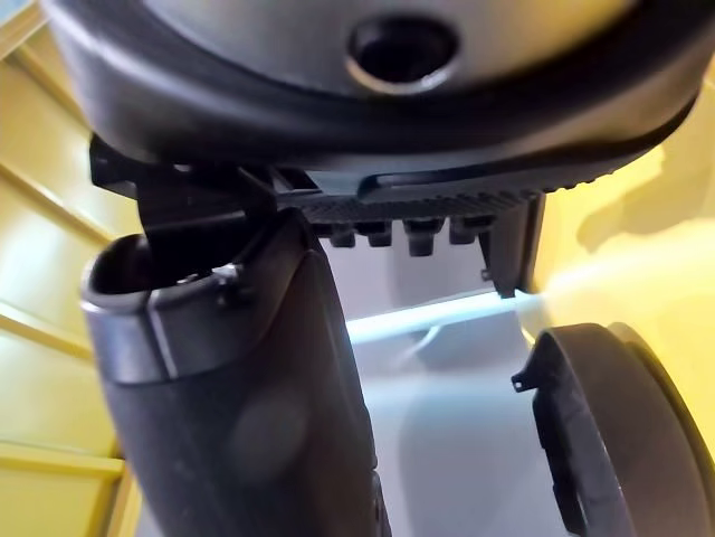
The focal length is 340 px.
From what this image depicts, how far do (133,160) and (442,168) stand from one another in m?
0.061

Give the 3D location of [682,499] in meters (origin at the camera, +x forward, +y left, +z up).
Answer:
(0.130, -0.125, -0.089)

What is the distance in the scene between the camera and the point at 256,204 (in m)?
0.065

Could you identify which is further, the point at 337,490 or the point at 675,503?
the point at 675,503

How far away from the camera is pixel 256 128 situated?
55mm

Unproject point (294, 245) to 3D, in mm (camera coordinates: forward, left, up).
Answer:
(66, 14, 6)

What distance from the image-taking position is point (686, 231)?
12.3cm

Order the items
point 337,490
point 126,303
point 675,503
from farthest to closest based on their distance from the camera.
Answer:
point 675,503 > point 337,490 > point 126,303

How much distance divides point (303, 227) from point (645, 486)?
6.88 inches

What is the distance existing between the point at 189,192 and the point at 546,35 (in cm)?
6.4

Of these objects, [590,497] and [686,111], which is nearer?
[686,111]

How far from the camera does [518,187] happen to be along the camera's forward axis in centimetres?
6.9

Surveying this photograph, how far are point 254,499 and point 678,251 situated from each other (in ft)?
0.531

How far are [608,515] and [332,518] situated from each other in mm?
150

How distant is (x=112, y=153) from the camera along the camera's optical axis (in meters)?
0.068

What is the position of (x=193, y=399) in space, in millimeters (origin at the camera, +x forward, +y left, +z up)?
(50, 25, -18)

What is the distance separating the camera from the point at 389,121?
54 mm

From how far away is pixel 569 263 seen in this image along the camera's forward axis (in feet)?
0.681

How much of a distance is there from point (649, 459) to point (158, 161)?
0.200 metres

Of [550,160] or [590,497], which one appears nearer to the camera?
[550,160]

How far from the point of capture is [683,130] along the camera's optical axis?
0.113m

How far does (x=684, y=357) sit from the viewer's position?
138 millimetres

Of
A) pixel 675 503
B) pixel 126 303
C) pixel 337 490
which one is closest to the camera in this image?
pixel 126 303
